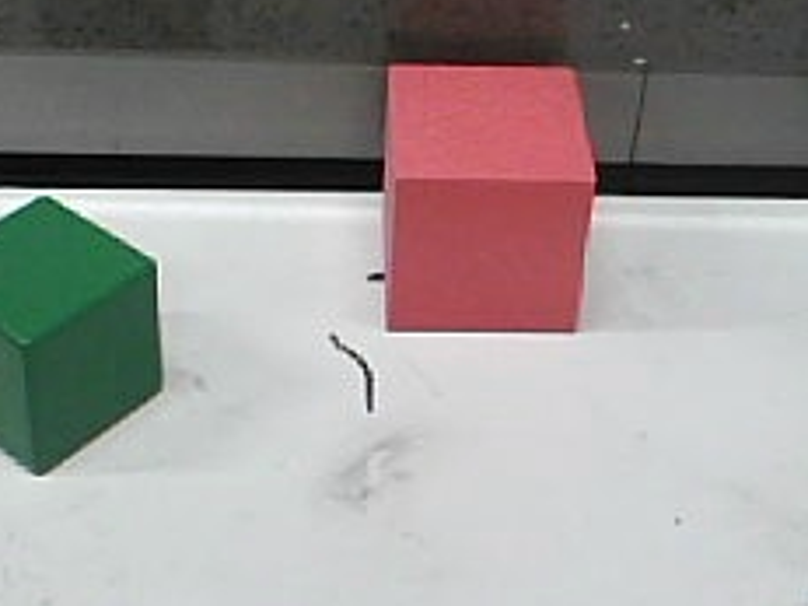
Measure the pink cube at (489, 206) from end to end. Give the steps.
Actual span ≈ 8.1 cm
Edge pixels: (489, 68), (489, 327)
Apparent span = 327 - 68 = 259 px
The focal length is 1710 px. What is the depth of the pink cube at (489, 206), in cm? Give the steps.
Depth = focal length × actual span / apparent span = 1710 × 8.1 / 259 = 53.5 cm
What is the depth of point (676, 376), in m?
0.52
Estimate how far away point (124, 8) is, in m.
0.55
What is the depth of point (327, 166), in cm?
59.1
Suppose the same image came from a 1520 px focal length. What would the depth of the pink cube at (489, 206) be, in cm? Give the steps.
Depth = focal length × actual span / apparent span = 1520 × 8.1 / 259 = 47.5 cm
